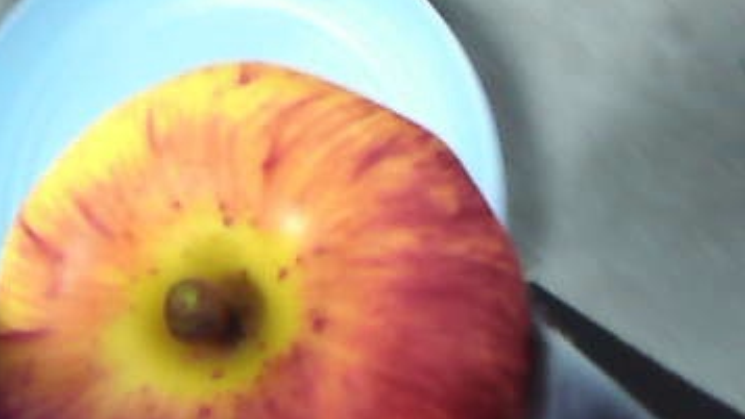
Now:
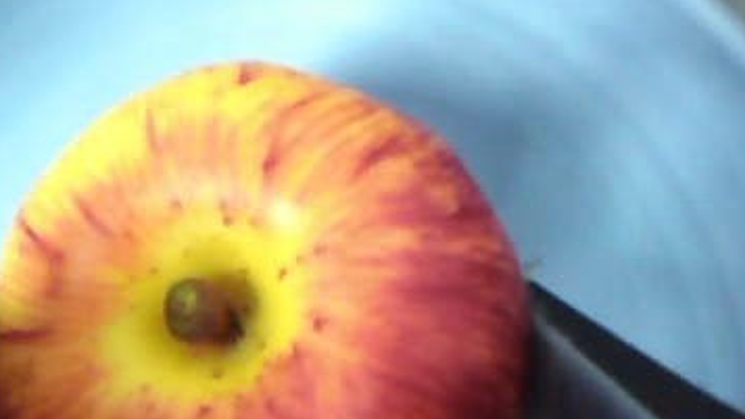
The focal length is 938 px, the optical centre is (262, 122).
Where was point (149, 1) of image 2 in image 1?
[145, 3]
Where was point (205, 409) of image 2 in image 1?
moved
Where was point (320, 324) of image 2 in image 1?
moved
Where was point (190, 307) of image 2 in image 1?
moved
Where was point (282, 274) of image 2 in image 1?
moved
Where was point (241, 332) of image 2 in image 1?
moved
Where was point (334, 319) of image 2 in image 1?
moved
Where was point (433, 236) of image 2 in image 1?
moved
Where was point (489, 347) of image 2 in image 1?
on the gripper
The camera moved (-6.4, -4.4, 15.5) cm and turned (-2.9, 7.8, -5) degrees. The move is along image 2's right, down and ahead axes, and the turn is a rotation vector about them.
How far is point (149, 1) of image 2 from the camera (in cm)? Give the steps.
Match in image 1: (145, 3)
Lens distortion: small
Without the rotation = (145, 3) rotated by (2.9, -7.8, 5) degrees = (24, -65)
Disparity in x = 24 − 149 = -125 px
Pixels from centre = 24 − 262 = -238 px
Depth = (focal length × move right − pixels from centre × move ahead) / disparity = (938 × (-6.4) − (-238) × 15.5) / (-125) = (-6003.2 − (-3689)) / (-125) = -2314.2 / (-125) = 18.5 cm
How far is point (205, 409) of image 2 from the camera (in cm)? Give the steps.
Match in image 1: it moved, so can't triangulate
Depth by eye ≈ 10.0 cm
